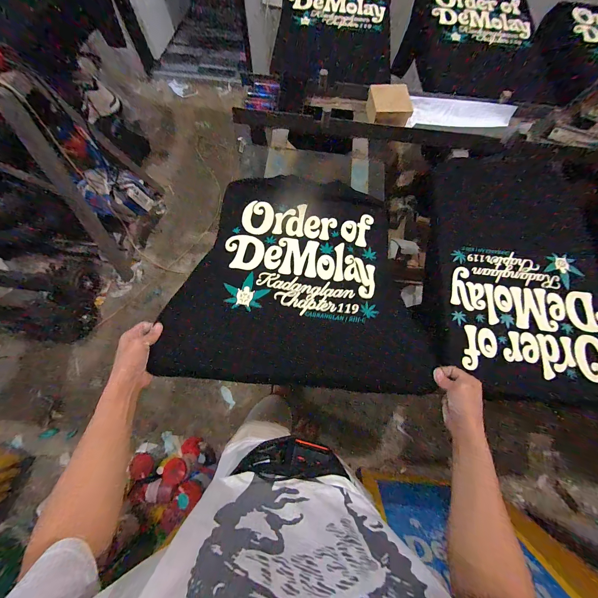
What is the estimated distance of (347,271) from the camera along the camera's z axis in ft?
1.988

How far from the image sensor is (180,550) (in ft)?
0.842

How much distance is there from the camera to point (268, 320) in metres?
0.556

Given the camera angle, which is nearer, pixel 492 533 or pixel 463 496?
pixel 492 533

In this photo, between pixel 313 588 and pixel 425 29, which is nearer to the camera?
pixel 313 588

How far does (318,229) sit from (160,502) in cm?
60.5

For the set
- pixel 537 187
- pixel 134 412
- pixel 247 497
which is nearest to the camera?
pixel 247 497

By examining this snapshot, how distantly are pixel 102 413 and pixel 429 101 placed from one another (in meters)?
1.219

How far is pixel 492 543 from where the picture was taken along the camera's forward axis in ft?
1.157

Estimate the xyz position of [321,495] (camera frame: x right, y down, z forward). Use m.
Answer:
(0.033, 0.292, 0.391)

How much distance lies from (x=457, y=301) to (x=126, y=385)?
69.5cm

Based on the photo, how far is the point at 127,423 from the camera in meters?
0.415

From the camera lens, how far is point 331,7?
1022 millimetres

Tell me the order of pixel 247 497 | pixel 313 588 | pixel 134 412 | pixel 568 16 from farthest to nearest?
pixel 568 16
pixel 134 412
pixel 247 497
pixel 313 588

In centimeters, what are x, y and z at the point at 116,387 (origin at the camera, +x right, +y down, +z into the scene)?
(-28.9, 14.0, 41.7)

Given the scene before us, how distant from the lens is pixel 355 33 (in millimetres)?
1003

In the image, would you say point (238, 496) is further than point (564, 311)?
No

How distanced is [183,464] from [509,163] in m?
1.099

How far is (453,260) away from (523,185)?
0.341 m

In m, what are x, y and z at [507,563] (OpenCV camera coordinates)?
(0.265, 0.338, 0.335)

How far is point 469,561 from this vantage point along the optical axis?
35.9 centimetres

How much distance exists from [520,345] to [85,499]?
0.833 m

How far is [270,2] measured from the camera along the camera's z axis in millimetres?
1761
